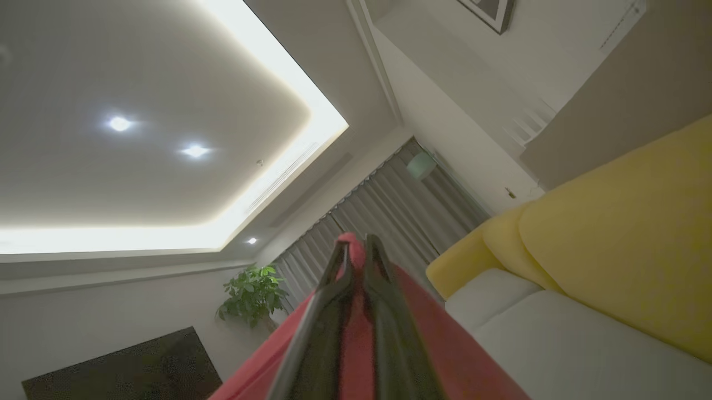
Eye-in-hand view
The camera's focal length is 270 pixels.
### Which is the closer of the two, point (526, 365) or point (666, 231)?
point (666, 231)

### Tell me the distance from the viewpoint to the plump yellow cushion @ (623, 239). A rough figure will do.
0.5 m

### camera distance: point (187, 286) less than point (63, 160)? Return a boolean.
false

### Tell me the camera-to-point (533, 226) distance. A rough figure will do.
1.0 m

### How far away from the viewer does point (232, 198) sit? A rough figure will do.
3.0 m

